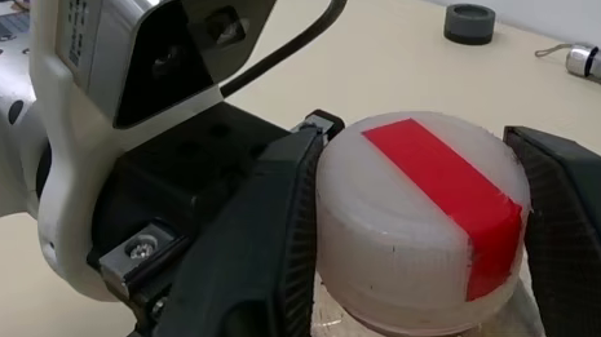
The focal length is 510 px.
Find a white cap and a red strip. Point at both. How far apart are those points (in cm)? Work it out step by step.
White cap: at (424, 193), depth ≈ 8.4 cm
Red strip: at (459, 189), depth ≈ 8.5 cm
Gap in the image plane ≈ 0.6 cm
Depth gap = 8.5 − 8.4 = 0.1 cm
Straight-line distance = √(gap in the image plane² + depth gap²) = √(0.6² + 0.1²) = 0.6 cm
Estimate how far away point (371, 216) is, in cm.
8.1
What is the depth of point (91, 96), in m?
0.12
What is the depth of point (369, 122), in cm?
10.4
